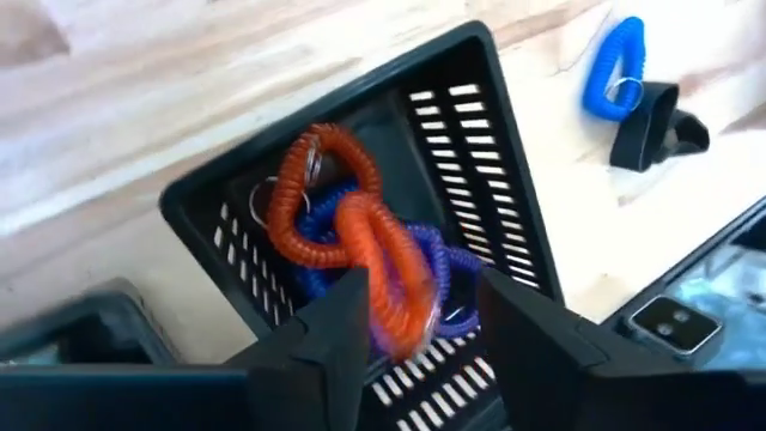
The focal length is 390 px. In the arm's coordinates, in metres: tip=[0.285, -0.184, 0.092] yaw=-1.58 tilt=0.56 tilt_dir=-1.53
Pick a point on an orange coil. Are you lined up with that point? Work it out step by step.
Orange coil: at (315, 255)
Going straight down, the gripper lands at: (357, 243)
Error right in the image: about -0.011 m
Error up in the image: about -0.007 m
Image right, in the arm's axes = (cos(yaw), sin(yaw)) = (cos(-1.58), sin(-1.58)) = (-0.009, -1.000)
Image up, in the arm's axes = (-sin(yaw), cos(yaw)) = (1.000, -0.009)
Move = error right * image right + error up * image up = -0.011 * (-0.009, -1.000) + (-0.007) * (1.000, -0.009) = (-0.007, 0.011) m
New position = tip + move = (0.285, -0.184) + (-0.007, 0.011) = (0.278, -0.173) m
Length of the move = sqrt((-0.007)^2 + 0.011^2) = 0.013 m
Lined up (within 0.02 m)? 0.013 < 0.02, so yes
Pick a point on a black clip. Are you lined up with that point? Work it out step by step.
Black clip: at (661, 133)
Going straight down, the gripper lands at: (357, 243)
Error right in the image: about 0.218 m
Error up in the image: about 0.026 m
Image right, in the arm's axes = (cos(yaw), sin(yaw)) = (cos(-1.58), sin(-1.58)) = (-0.009, -1.000)
Image up, in the arm's axes = (-sin(yaw), cos(yaw)) = (1.000, -0.009)
Move = error right * image right + error up * image up = 0.218 * (-0.009, -1.000) + 0.026 * (1.000, -0.009) = (0.024, -0.218) m
New position = tip + move = (0.285, -0.184) + (0.024, -0.218) = (0.309, -0.402) m
Length of the move = sqrt(0.024^2 + (-0.218)^2) = 0.219 m
Lined up (within 0.02 m)? 0.219 >= 0.02, so no
